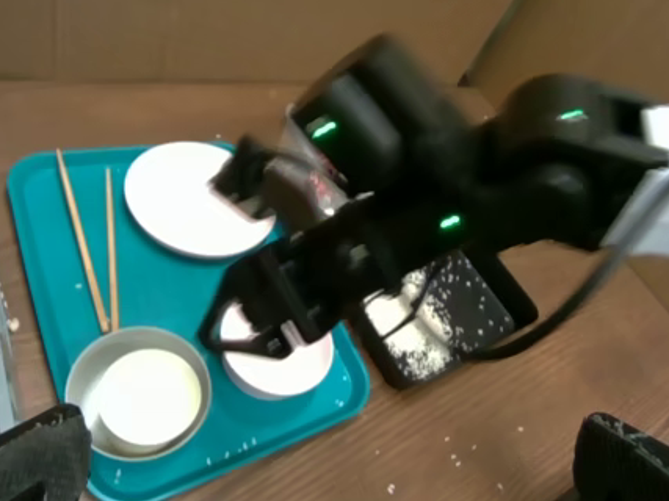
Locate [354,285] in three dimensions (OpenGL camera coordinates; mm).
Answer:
(12, -21, -307)

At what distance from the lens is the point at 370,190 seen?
0.276 m

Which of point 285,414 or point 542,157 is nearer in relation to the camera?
point 542,157

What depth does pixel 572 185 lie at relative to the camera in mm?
227

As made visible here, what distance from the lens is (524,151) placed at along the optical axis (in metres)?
0.235

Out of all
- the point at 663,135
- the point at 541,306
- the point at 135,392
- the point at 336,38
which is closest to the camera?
the point at 663,135

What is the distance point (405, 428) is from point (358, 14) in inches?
25.49

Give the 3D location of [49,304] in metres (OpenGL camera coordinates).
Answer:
(-0.280, -0.053, -0.497)

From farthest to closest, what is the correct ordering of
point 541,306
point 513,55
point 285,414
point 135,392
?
1. point 513,55
2. point 541,306
3. point 285,414
4. point 135,392

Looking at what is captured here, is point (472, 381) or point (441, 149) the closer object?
point (441, 149)

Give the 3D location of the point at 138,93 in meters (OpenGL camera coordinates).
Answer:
(-0.283, 0.228, -0.734)

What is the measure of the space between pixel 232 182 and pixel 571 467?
56.5 cm

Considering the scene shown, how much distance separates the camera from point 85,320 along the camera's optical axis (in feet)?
1.652

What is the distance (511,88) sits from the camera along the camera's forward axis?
1.089 m

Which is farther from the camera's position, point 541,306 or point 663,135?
point 541,306

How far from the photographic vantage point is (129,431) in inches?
14.89

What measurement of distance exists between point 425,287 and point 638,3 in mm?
636

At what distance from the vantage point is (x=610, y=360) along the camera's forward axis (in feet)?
2.562

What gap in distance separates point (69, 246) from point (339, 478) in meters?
0.373

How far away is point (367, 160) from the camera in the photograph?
0.852ft

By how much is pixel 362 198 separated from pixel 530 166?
10.2 centimetres

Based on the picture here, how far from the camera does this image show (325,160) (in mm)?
269

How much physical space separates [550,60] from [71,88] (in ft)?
2.836
